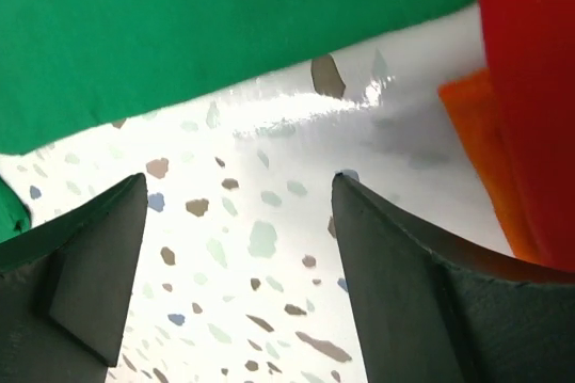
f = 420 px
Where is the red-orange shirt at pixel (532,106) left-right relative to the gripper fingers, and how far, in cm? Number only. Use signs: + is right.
6.6
